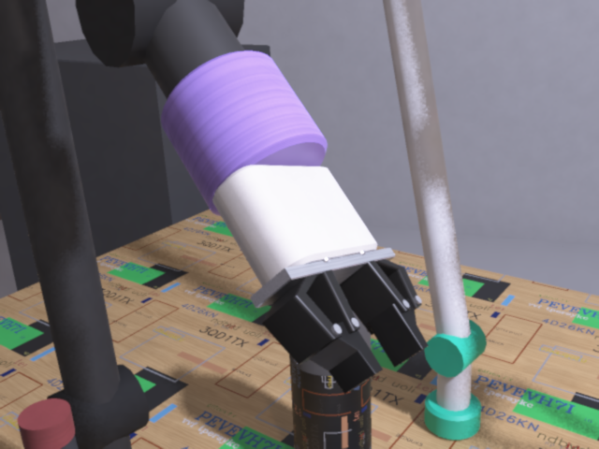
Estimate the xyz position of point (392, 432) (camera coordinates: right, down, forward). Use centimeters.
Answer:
(11.6, 25.9, 82.3)

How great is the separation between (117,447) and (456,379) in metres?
0.394

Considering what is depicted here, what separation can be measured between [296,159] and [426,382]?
663 millimetres

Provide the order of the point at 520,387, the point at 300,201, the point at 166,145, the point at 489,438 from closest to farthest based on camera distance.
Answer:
the point at 300,201 → the point at 489,438 → the point at 520,387 → the point at 166,145

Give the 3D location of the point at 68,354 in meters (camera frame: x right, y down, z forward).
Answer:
(-0.203, 0.114, 0.581)

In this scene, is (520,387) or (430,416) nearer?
(430,416)

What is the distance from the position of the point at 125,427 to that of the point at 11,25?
1.188 feet

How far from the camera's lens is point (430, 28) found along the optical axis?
3263 millimetres

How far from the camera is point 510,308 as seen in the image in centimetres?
110.6

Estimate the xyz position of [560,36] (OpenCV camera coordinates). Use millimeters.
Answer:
(1217, -876, 3089)

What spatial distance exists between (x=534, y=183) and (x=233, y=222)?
330.3cm

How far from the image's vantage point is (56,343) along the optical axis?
1.915ft

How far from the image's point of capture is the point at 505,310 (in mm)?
1100

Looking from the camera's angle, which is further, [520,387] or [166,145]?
[166,145]

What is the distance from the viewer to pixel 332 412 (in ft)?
2.262

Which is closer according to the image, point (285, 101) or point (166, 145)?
point (285, 101)

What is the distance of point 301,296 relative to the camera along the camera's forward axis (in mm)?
276

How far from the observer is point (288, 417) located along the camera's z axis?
2.821ft

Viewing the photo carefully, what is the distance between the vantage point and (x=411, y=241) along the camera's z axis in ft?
11.531

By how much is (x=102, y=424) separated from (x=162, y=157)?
1.132 meters

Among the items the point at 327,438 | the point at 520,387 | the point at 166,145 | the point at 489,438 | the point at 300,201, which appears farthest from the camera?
the point at 166,145

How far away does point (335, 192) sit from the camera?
0.349 metres

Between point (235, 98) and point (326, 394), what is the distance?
0.437m
